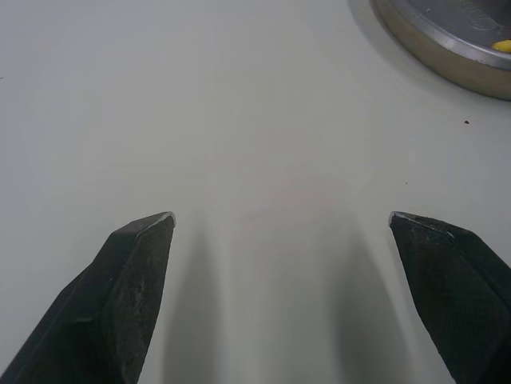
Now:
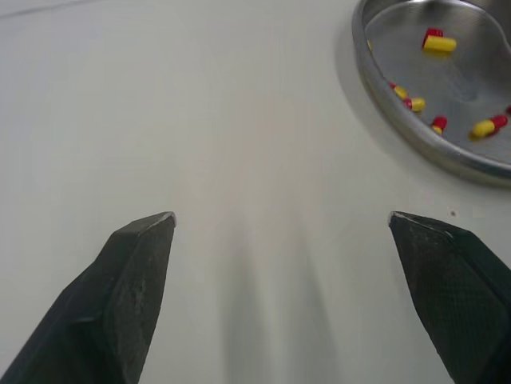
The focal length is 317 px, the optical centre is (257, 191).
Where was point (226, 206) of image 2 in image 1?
[230, 98]
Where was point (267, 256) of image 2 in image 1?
[270, 142]
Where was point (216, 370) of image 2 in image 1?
[201, 239]
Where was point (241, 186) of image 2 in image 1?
[248, 82]
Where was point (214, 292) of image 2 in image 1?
[208, 170]
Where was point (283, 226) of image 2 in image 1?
[290, 117]
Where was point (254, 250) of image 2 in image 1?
[256, 136]
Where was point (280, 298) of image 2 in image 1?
[280, 179]
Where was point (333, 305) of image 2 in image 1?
[338, 187]
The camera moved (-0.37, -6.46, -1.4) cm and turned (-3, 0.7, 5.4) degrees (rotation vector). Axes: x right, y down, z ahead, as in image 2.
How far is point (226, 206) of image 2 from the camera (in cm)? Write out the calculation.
Match in image 1: (230, 98)
Lens distortion: small
Corrected for the turn = (230, 98) rotated by (3, -0.7, -5.4) degrees = (216, 83)
Parallax in y = 83 - 206 = -123 px
Pixels from centre = 83 - 191 = -108 px
Depth = (focal length * move down - pixels from centre * move ahead) / parallax = (317 * (-6.46) - (-108) * (-1.4)) / (-123) = (-2047.82 - 151.2) / (-123) = -2199.02 / (-123) = 17.9 cm
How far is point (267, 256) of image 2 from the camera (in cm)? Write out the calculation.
Match in image 1: (270, 142)
Lens distortion: small
Corrected for the turn = (270, 142) rotated by (3, -0.7, -5.4) degrees = (261, 124)
Parallax in y = 124 - 256 = -132 px
Pixels from centre = 124 - 191 = -67 px
Depth = (focal length * move down - pixels from centre * move ahead) / parallax = (317 * (-6.46) - (-67) * (-1.4)) / (-132) = (-2047.82 - 93.8) / (-132) = -2141.62 / (-132) = 16.2 cm
